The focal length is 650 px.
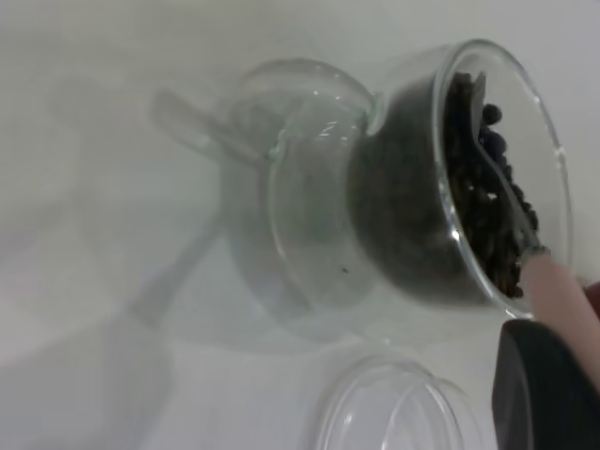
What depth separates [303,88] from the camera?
25.4cm

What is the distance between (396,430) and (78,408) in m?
0.133

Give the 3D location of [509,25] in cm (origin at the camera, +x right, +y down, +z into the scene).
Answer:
(13.1, -12.5, 40.7)

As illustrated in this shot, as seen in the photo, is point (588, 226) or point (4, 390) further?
point (588, 226)

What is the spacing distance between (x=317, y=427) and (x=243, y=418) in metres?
0.033

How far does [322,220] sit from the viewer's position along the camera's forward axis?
248 mm

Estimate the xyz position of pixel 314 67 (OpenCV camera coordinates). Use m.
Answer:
(0.006, -0.063, 0.262)

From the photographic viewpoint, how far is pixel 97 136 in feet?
0.622

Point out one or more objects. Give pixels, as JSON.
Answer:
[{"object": "glass cup", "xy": [321, 201]}, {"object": "handle", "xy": [567, 309]}]

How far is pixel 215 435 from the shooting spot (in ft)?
0.660

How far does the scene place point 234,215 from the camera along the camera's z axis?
220mm

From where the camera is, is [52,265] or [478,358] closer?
[52,265]

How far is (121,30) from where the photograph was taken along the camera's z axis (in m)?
0.201

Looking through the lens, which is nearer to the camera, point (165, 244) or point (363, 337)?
point (165, 244)

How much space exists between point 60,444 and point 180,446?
3.6 cm

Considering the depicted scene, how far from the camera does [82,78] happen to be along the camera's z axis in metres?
0.189

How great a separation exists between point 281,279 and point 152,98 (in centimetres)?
7.5

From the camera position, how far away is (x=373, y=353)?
10.20 inches
